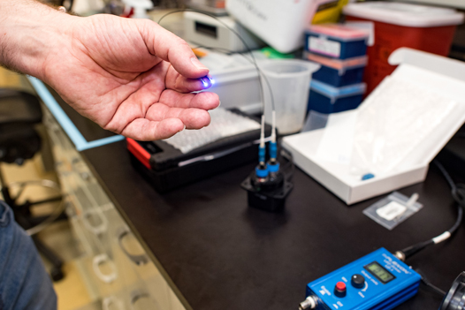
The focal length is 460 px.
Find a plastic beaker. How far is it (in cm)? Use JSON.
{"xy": [286, 92], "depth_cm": 98.7}
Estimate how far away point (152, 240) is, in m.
0.70
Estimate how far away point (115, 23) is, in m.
0.63
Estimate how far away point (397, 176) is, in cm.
78.7
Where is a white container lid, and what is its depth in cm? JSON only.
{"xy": [405, 14], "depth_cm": 98.8}
